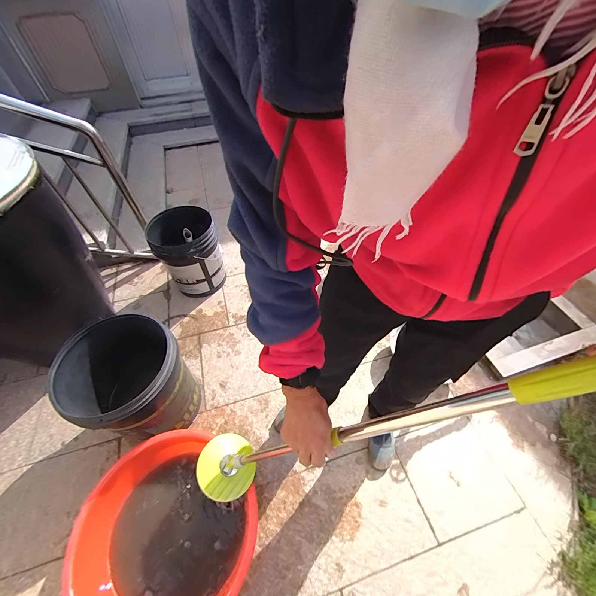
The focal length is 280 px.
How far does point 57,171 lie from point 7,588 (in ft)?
5.043

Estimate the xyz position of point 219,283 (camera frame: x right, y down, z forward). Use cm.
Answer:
(-40.8, -7.7, 146.9)

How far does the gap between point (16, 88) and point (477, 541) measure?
2179mm

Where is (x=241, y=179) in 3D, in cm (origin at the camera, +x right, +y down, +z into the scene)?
(-5.1, -10.7, 25.4)

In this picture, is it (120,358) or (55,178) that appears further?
(55,178)

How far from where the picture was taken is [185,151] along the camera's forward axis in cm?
212.2

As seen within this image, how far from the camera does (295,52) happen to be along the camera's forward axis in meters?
0.125

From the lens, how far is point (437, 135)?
4.64 inches

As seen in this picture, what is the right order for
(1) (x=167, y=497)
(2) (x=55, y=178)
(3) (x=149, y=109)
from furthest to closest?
(3) (x=149, y=109), (2) (x=55, y=178), (1) (x=167, y=497)

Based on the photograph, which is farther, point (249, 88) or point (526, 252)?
point (526, 252)

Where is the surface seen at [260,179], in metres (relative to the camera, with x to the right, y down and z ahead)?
(-0.033, -0.104, 0.247)

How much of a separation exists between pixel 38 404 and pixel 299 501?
3.212 ft

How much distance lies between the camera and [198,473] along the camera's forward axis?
0.737 metres

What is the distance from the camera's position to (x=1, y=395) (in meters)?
0.996

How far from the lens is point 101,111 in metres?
1.677

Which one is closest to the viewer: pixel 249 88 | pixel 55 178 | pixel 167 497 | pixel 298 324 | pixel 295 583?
pixel 249 88

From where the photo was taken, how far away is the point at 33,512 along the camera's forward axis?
81.5cm

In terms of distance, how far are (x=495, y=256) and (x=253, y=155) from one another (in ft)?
0.719

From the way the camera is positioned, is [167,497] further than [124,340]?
No

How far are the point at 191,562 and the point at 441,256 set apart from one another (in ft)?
3.222

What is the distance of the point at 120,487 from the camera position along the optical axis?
0.796 meters

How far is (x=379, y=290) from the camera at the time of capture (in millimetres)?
469

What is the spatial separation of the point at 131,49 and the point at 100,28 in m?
0.196
